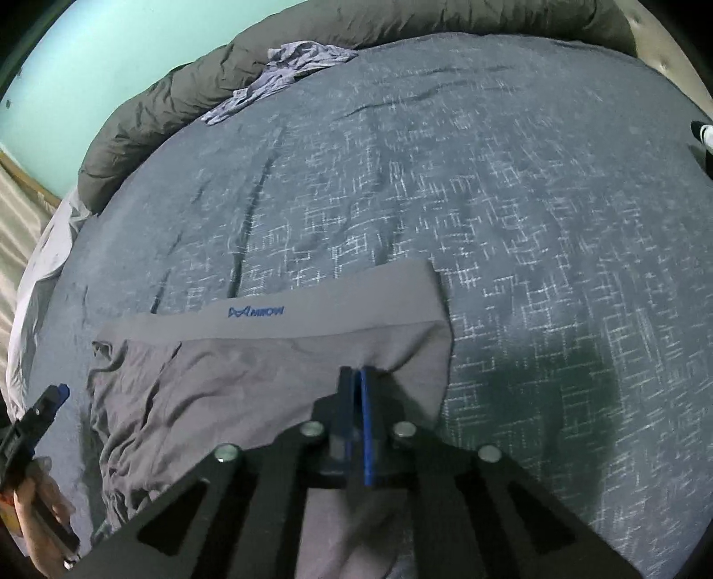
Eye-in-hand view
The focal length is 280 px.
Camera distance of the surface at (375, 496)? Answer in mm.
97 mm.
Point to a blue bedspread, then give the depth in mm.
(446, 178), 163 mm
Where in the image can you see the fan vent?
No fan vent in this image.
